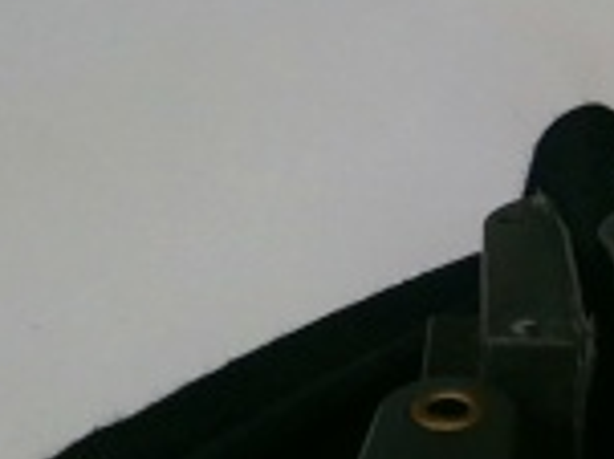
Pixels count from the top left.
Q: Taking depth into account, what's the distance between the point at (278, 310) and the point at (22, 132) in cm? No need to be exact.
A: 13 centimetres
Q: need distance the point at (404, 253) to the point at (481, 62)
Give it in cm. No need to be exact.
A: 8 centimetres
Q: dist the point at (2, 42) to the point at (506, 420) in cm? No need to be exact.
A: 33 centimetres
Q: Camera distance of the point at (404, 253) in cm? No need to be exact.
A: 26 centimetres
